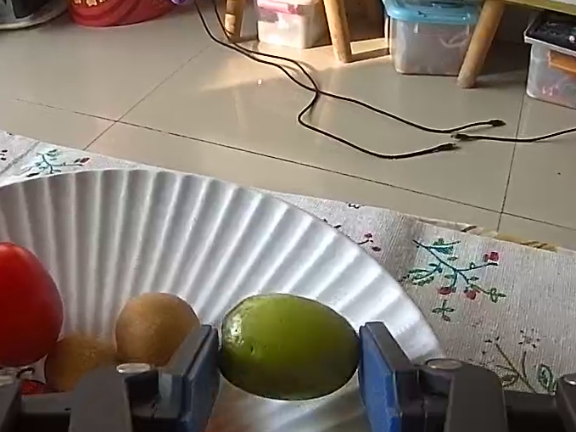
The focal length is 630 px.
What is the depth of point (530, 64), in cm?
98.2
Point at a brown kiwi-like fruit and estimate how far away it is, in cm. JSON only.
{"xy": [153, 322], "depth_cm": 17.4}
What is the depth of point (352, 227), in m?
0.26
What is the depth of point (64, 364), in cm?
17.0
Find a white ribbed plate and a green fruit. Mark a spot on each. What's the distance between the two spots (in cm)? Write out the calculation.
White ribbed plate: at (114, 234), depth: about 21.3 cm
Green fruit: at (284, 345), depth: about 12.8 cm
Difference in the image plane: about 6.1 cm
Depth difference = 21.3 - 12.8 = 8.5 cm
Distance = sqrt(difference in the image plane^2 + depth difference^2) = sqrt(6.1^2 + 8.5^2) = 10.5 cm
